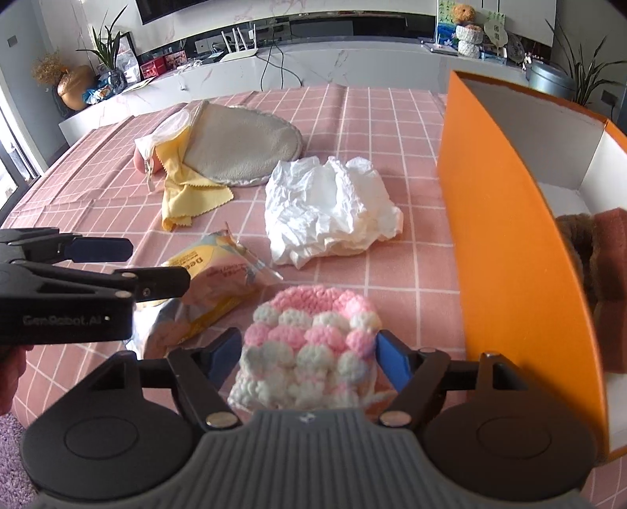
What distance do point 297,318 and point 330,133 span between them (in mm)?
301

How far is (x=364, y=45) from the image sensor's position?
1.175 m

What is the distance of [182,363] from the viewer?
8.0 centimetres

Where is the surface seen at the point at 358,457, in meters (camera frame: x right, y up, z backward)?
(0.009, -0.038, -0.046)

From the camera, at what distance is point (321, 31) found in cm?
131.0

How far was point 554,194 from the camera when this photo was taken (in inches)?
10.11

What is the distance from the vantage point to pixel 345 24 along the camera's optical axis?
124.5cm

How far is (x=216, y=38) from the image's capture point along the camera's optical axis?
1.309m

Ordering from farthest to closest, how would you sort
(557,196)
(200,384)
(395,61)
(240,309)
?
(395,61)
(557,196)
(240,309)
(200,384)

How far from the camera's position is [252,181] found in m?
0.306

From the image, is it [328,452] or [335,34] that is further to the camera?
[335,34]

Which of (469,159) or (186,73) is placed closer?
(469,159)

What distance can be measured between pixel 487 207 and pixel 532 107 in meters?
0.171

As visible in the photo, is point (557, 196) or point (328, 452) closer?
point (328, 452)

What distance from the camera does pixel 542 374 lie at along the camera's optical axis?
0.261 ft

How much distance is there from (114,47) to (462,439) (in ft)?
7.244

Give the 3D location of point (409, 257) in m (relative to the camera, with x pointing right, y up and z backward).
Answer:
(0.076, -0.002, -0.227)

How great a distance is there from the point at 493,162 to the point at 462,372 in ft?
0.408

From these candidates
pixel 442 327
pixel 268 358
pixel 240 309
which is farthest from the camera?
pixel 240 309

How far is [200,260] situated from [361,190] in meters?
0.143

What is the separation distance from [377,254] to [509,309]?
124 millimetres

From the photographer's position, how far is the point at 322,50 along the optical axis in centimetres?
115.2

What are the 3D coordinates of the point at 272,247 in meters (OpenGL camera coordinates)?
(-0.033, 0.006, -0.234)
